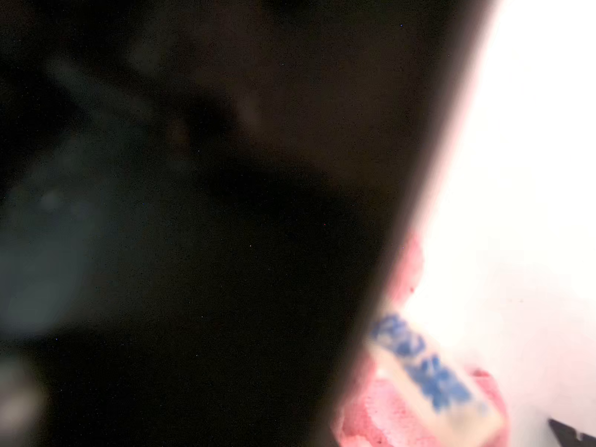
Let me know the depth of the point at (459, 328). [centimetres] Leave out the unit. 13.0
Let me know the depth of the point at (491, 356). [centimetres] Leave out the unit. 13.1
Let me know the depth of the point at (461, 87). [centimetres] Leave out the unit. 14.0
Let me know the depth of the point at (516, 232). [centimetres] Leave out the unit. 13.7
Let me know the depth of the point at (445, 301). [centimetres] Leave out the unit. 13.0
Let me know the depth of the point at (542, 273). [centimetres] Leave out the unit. 13.8
